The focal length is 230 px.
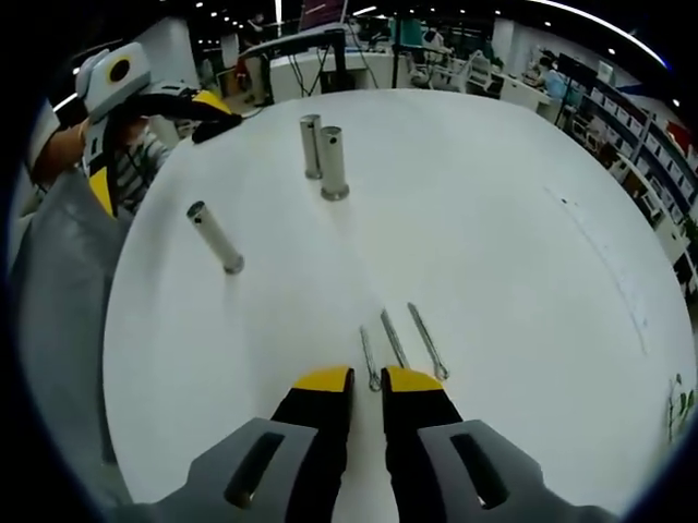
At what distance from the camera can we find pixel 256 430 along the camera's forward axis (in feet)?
0.18

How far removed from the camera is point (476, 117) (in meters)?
0.37

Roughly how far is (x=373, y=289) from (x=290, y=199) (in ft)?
0.40

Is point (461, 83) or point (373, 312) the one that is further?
point (461, 83)

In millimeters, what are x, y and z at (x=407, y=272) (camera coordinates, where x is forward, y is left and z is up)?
(160, -33, -5)

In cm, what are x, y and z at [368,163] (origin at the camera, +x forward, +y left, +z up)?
(23.9, -0.9, 11.4)

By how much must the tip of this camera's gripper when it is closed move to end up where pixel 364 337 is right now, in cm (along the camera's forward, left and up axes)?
(0.9, 0.1, 1.9)

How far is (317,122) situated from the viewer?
0.579 feet

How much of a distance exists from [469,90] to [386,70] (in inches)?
82.85

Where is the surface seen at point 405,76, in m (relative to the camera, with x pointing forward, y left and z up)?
(1.468, -0.391, 1.641)

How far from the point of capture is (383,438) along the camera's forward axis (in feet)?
0.33

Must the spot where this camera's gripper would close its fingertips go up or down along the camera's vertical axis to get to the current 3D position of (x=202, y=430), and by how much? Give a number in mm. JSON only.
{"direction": "down", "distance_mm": 45}

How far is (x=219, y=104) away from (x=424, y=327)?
259mm

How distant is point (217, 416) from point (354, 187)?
0.22m

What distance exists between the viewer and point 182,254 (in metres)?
0.17

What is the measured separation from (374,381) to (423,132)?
332mm

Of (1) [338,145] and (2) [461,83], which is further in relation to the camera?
(2) [461,83]

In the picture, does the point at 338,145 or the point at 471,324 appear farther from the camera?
the point at 338,145

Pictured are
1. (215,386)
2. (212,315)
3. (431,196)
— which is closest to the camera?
(215,386)

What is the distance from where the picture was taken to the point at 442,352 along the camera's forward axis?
128 mm

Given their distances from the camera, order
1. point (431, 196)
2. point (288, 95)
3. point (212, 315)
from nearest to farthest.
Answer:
point (212, 315) → point (431, 196) → point (288, 95)

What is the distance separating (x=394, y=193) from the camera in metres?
0.21

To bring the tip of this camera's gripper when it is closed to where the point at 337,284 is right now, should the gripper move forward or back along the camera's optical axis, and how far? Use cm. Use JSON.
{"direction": "forward", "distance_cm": 3.0}

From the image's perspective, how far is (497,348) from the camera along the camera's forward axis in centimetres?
12.7

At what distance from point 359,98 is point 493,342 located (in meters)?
0.50

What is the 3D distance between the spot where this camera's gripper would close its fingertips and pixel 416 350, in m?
0.03

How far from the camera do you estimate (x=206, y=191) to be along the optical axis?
22.5 centimetres
